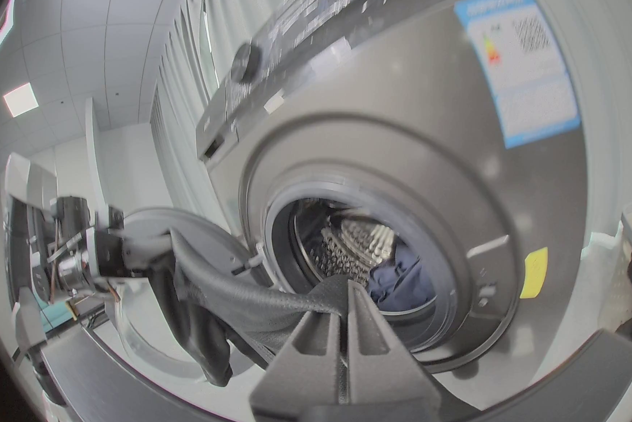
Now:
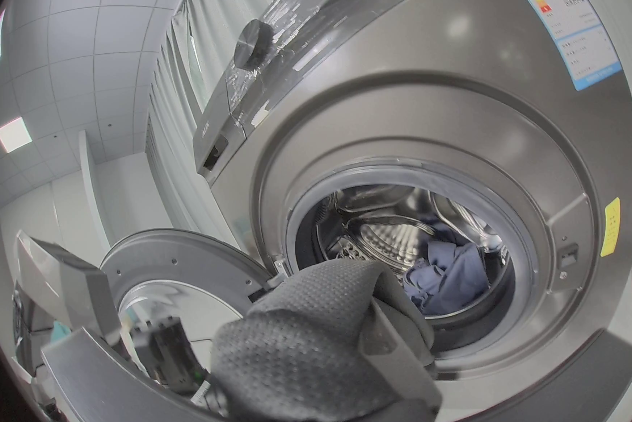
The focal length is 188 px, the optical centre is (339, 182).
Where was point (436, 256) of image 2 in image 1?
[402, 259]
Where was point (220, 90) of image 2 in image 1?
[221, 94]
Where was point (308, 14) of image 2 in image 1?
[288, 47]
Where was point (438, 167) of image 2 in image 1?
[376, 193]
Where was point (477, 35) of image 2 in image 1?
[421, 85]
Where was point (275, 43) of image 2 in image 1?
[262, 66]
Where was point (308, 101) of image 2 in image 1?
[284, 122]
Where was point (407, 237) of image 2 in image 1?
[385, 236]
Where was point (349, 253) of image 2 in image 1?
[328, 244]
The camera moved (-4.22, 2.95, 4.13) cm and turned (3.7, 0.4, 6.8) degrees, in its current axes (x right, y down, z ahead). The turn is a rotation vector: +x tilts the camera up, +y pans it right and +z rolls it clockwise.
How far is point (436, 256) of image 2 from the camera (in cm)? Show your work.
In image 1: (402, 259)
Lens distortion: too large to triangulate
Depth by eye ≈ 38.7 cm
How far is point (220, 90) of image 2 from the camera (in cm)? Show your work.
In image 1: (221, 94)
Lens distortion: too large to triangulate
Depth by eye ≈ 24.0 cm
